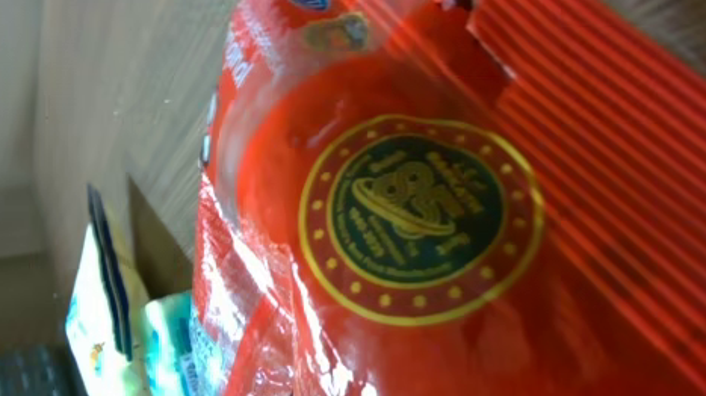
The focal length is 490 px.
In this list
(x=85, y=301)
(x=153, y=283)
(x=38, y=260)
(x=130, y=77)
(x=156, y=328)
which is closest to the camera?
(x=156, y=328)

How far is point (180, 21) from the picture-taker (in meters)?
0.202

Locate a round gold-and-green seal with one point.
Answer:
(421,218)

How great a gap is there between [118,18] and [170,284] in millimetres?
148

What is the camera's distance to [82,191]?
443 mm

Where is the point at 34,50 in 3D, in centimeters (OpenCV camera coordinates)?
(-33.1, -15.3, 51.3)

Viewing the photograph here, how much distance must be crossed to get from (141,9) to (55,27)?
238mm

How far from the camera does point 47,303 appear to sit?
82.0 cm

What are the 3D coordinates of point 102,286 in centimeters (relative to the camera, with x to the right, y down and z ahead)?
(-12.3, 4.3, 24.2)

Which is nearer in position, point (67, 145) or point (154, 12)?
point (154, 12)

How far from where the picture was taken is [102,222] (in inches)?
10.78

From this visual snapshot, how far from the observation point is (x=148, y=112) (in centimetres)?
25.5

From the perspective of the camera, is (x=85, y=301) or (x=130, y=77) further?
(x=130, y=77)

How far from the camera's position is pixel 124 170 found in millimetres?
310

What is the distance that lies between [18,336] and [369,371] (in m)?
0.926

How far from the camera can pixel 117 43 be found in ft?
0.913

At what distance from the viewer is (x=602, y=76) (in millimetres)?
73

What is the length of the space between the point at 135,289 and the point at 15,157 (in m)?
0.606
